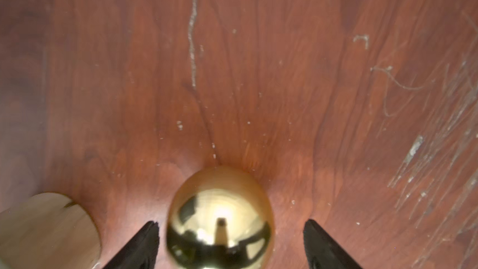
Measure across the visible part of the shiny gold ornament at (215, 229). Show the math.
True size ~ 5.3 cm
Opposite edges: (167, 228), (273, 231)
Size in pixels = sqrt((273 - 167)**2 + (231 - 228)**2) = 106 px
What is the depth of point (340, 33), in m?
0.10
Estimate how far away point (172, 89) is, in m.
0.12
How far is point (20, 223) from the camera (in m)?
0.12
